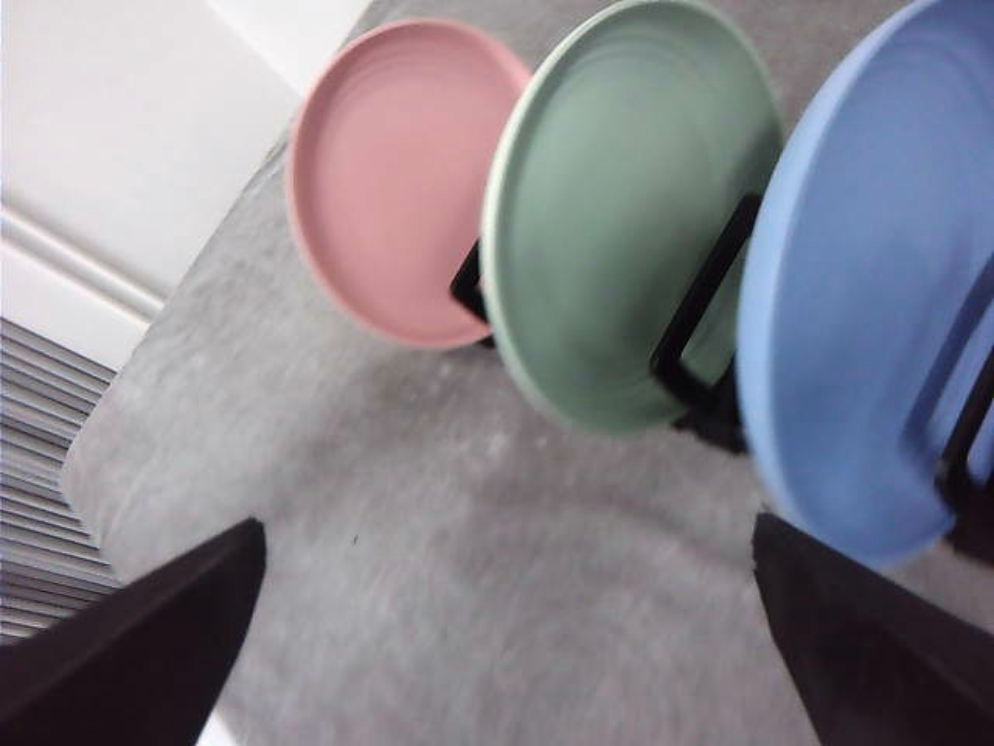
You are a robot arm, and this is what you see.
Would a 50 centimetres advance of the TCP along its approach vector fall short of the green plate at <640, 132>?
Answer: no
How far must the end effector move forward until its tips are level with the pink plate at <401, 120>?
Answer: 37.4 centimetres
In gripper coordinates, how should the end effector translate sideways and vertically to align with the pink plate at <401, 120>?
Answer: left 6.9 centimetres / up 5.9 centimetres
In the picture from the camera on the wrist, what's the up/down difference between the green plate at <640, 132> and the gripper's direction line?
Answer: up 5.7 centimetres
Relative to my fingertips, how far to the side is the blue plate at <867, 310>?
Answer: right 13.7 centimetres
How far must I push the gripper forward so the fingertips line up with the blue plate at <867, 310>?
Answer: 15.7 centimetres
